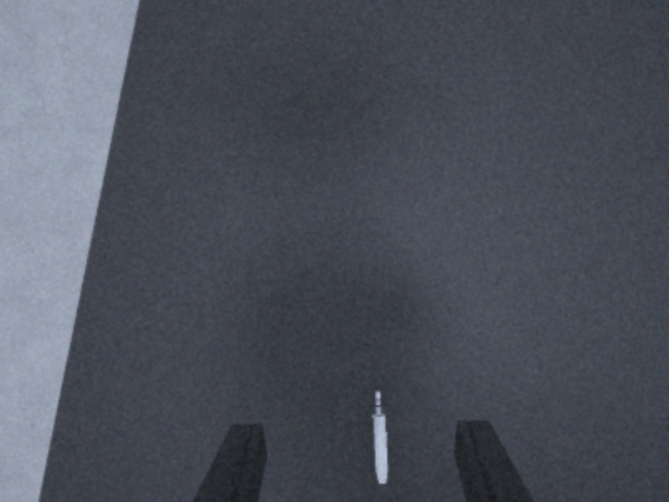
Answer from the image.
Find the distance between the plug at (x=379, y=441) and the camera. In metres, please. Roughly is fine. about 0.26 m
Let me know the depth of point (x=392, y=107). In metres, please. Roughly is fine. about 0.26 m
Say the depth of point (x=139, y=72). In metres, please. Roughly is fine. about 0.28 m
Report the depth value at point (x=152, y=272). In metres, please. Roughly is fine. about 0.28 m
depth of point (x=524, y=444)
In metres, please. Roughly is fine. about 0.25 m
Does point (x=276, y=437) fall at a range of less than 0.1 m from the camera? Return a boolean. false
What depth does the camera see point (x=419, y=264) at? In metres, please. Roughly is fine. about 0.26 m
Say the depth of point (x=154, y=235). In metres, please. Roughly is fine. about 0.28 m
